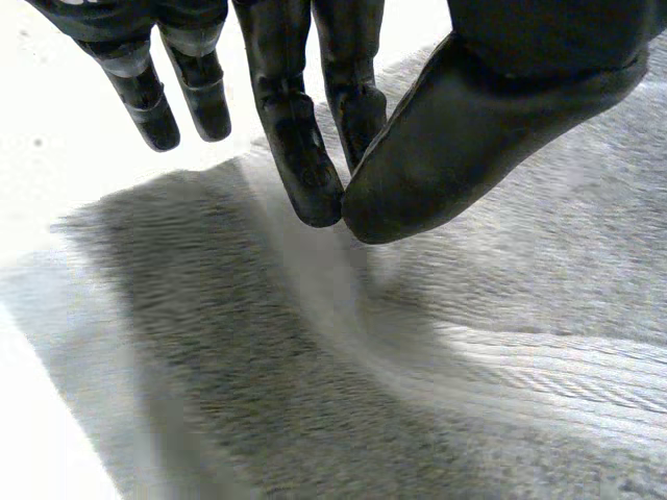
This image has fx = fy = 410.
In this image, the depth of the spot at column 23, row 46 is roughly 459 millimeters.
